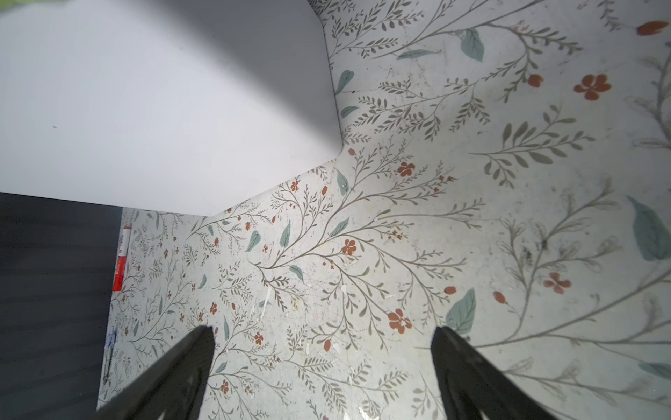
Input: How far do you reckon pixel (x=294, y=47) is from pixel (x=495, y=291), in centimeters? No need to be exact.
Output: roughly 25 centimeters
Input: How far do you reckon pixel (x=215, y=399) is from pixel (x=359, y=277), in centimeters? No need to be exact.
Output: roughly 27 centimeters
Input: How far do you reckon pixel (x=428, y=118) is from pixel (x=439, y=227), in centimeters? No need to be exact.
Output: roughly 9 centimeters
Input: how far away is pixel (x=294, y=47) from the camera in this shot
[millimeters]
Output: Somewhere near 223 millimeters.
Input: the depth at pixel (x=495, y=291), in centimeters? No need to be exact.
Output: It's 17 centimeters away.
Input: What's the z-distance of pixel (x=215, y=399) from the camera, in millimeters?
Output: The camera is 315 millimeters from pixel (x=215, y=399).
